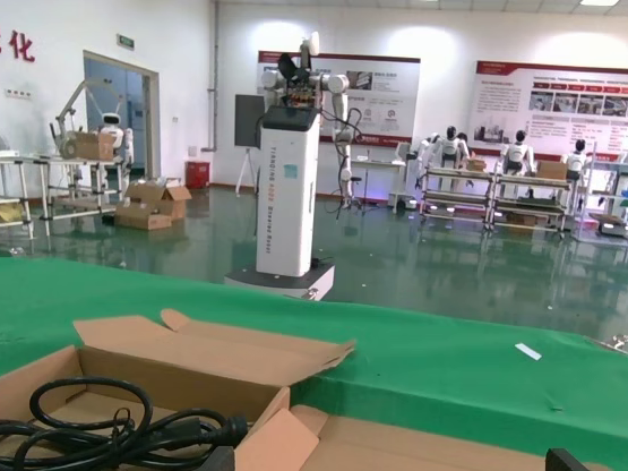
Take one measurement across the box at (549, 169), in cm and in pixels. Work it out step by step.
Actual size ≈ 33.3 cm
Opposite edges: (539, 168), (566, 172)
Size in the image = √((566 - 539)² + (172 - 168)²) = 27 px
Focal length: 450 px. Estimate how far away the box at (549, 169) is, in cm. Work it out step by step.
Depth = focal length · actual size / size in the image = 450 · 33.3 / 27 = 555.0 cm
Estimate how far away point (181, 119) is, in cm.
645.2
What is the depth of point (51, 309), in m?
0.691
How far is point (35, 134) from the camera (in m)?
4.687
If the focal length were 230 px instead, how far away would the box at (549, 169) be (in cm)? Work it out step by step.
Depth = focal length · actual size / size in the image = 230 · 33.3 / 27 = 283.7 cm
